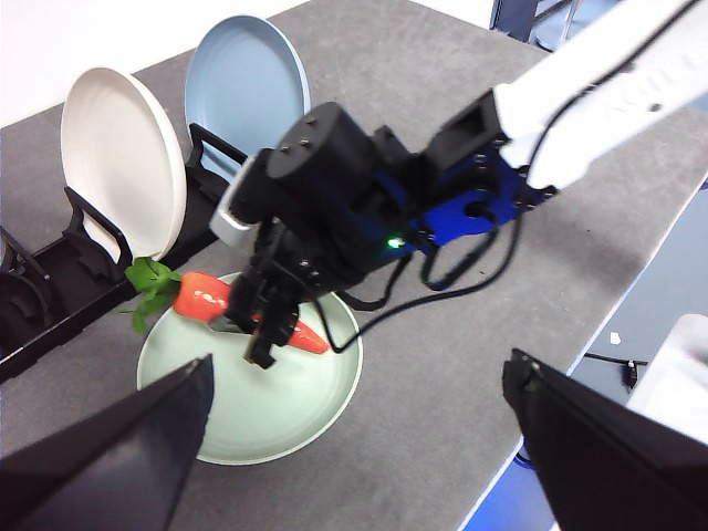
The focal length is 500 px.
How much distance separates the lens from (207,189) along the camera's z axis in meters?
0.602

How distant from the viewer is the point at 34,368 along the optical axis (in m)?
0.470

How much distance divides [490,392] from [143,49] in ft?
2.449

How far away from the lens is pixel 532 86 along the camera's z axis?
268 mm

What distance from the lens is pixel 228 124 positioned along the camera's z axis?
613 millimetres

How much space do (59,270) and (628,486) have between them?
0.586 meters

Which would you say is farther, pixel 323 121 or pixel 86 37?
pixel 86 37

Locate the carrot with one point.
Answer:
[204,295]

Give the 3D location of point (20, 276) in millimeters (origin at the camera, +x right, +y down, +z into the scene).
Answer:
(-342, 10, 505)

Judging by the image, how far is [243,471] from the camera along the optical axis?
41.5 cm

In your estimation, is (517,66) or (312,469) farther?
(517,66)

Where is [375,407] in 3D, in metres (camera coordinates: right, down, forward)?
(0.012, 0.128, 0.455)

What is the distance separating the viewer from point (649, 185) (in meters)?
0.665

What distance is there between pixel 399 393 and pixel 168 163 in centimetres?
30.2

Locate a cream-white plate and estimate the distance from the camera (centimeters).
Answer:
(120, 155), 52.6 centimeters

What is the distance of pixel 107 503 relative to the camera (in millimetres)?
85

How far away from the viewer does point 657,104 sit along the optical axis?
0.251 metres

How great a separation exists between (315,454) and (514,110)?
31.3cm

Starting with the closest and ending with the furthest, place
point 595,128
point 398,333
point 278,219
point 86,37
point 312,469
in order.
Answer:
point 595,128 → point 278,219 → point 312,469 → point 398,333 → point 86,37
